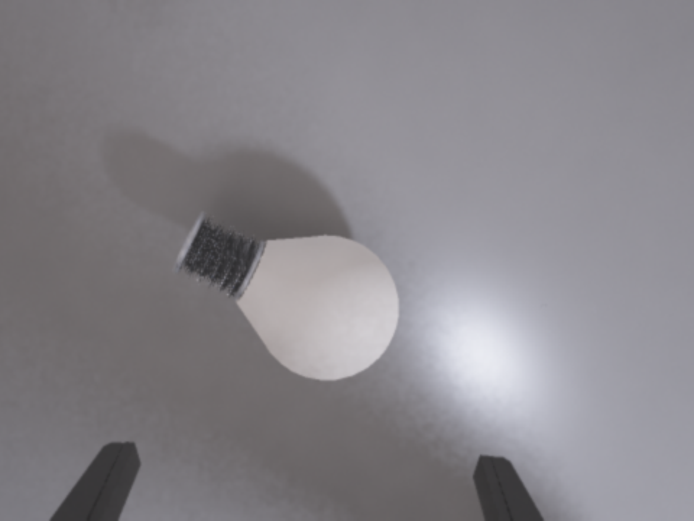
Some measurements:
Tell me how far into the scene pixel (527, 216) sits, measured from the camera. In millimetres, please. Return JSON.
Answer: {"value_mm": 208}
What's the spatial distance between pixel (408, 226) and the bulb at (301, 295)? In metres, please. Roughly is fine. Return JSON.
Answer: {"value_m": 0.07}
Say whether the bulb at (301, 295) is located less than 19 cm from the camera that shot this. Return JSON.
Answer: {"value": true}
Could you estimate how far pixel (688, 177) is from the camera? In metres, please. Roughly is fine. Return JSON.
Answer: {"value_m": 0.21}
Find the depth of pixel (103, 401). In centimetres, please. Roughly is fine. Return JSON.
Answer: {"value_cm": 21}
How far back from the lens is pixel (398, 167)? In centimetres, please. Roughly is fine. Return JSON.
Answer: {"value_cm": 19}
